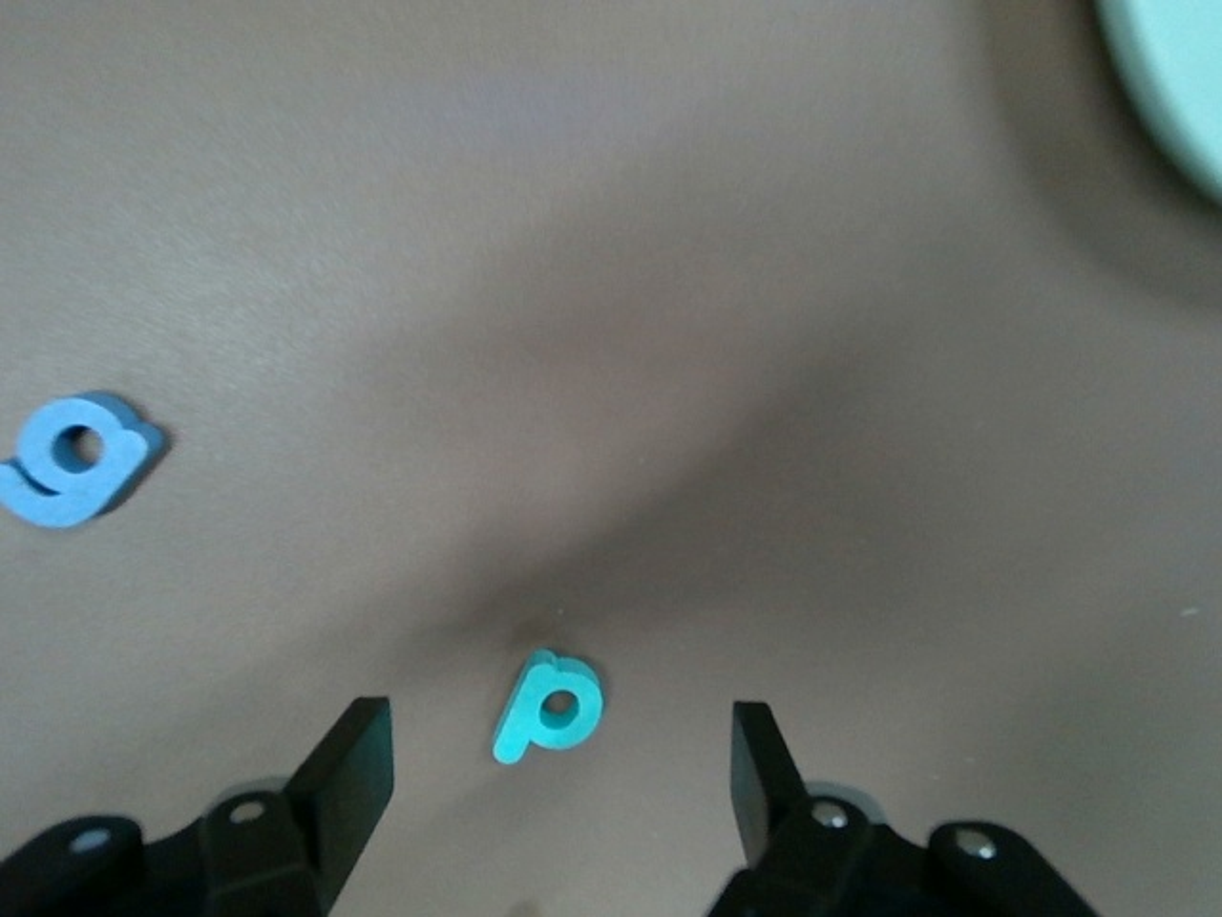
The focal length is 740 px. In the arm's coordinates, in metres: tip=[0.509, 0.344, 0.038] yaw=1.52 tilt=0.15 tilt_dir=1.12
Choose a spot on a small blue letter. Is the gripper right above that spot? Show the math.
Small blue letter: at (548, 673)
Spot straight below the gripper: (555, 655)
Error right in the image ≈ -0.002 m
Error up in the image ≈ -0.004 m
Image right, in the arm's axes = (cos(yaw), sin(yaw)) = (cos(1.52), sin(1.52)) = (0.051, 0.999)
Image up, in the arm's axes = (-sin(yaw), cos(yaw)) = (-0.999, 0.051)
Move = error right · image right + error up · image up = -0.002 · (0.051, 0.999) + (-0.004) · (-0.999, 0.051) = (0.004, -0.002) m
Goal = tip + move = (0.509, 0.344) + (0.004, -0.002) = (0.513, 0.342) m
Length of the move = √(0.004² + (-0.002)²) = 0.004 m
Lined up (within 0.02 m)? 0.004 < 0.02, so yes
